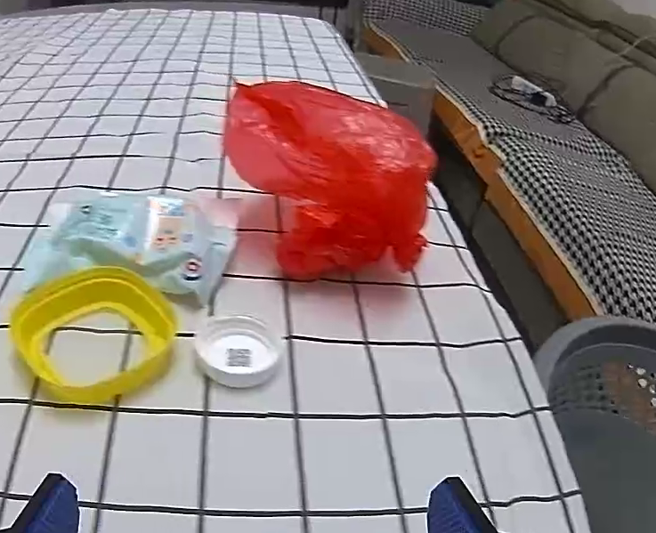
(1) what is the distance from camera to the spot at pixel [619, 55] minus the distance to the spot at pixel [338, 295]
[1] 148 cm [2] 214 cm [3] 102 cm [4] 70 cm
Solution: [1]
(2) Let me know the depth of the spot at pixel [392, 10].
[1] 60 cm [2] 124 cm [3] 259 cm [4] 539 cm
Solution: [3]
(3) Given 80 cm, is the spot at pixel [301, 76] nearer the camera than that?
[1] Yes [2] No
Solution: [1]
